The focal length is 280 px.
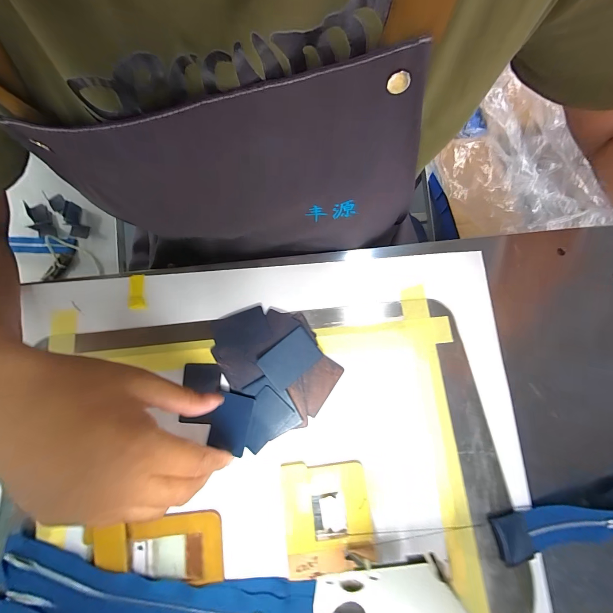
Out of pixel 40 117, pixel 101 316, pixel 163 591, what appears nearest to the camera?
pixel 40 117

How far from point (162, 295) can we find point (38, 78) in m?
0.167

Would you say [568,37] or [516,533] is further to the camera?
[516,533]

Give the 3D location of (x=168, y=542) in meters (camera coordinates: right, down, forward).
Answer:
(-0.116, 0.198, 0.235)

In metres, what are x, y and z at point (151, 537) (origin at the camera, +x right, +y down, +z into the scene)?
(-0.130, 0.193, 0.235)

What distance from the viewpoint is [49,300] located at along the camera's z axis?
0.888 ft

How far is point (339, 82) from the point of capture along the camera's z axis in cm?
15.0

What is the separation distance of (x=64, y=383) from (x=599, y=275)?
450mm

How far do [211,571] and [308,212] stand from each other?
297 mm

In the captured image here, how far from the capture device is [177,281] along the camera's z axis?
0.277 meters

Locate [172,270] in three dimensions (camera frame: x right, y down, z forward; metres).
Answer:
(-0.134, -0.036, 0.282)

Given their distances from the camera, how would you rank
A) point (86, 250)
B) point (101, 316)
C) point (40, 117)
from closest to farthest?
point (40, 117) → point (101, 316) → point (86, 250)

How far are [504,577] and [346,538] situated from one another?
128 mm

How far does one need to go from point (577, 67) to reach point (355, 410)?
308 millimetres

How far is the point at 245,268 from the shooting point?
0.919 feet

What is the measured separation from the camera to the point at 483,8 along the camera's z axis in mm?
142

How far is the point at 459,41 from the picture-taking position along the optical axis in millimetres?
153

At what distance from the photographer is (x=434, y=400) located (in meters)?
0.249

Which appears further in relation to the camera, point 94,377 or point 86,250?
point 86,250

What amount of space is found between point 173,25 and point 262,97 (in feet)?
0.155

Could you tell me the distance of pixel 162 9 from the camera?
0.415ft

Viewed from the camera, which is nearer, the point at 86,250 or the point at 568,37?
the point at 568,37

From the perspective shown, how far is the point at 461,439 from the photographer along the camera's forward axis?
0.243 meters
